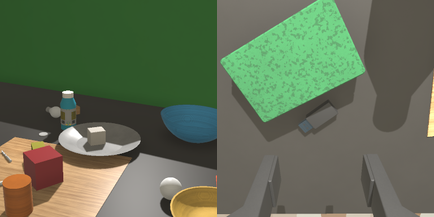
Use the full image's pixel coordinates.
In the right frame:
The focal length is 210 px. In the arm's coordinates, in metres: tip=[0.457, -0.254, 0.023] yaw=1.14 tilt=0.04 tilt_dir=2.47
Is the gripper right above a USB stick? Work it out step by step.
USB stick: at (319, 116)
Spot straight below the gripper: (318, 100)
Offset right in the image ≈ 0.000 m
Offset up in the image ≈ -0.014 m
Image right, in the arm's axes = (cos(yaw), sin(yaw)) = (cos(1.14), sin(1.14)) = (0.418, 0.909)
Image up, in the arm's axes = (-sin(yaw), cos(yaw)) = (-0.909, 0.418)
Move = offset right * image right + offset up * image up = 0.000 * (0.418, 0.909) + (-0.014) * (-0.909, 0.418) = (0.013, -0.006) m
Target = tip + move = (0.457, -0.254) + (0.013, -0.006) = (0.470, -0.260) m
Distance to move = sqrt(0.013^2 + (-0.006)^2) = 0.014 m
Lined up (within 0.02 m)? 0.014 < 0.02, so yes
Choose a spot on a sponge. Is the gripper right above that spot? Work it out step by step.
Sponge: at (295, 61)
Spot straight below the gripper: (318, 100)
Offset right in the image ≈ -0.018 m
Offset up in the image ≈ 0.047 m
Image right, in the arm's axes = (cos(yaw), sin(yaw)) = (cos(1.14), sin(1.14)) = (0.418, 0.909)
Image up, in the arm's axes = (-sin(yaw), cos(yaw)) = (-0.909, 0.418)
Move = offset right * image right + offset up * image up = -0.018 * (0.418, 0.909) + 0.047 * (-0.909, 0.418) = (-0.050, 0.003) m
Target = tip + move = (0.457, -0.254) + (-0.050, 0.003) = (0.407, -0.251) m
Distance to move = sqrt((-0.050)^2 + 0.003^2) = 0.050 m
Lined up (within 0.02 m)? 0.050 >= 0.02, so no
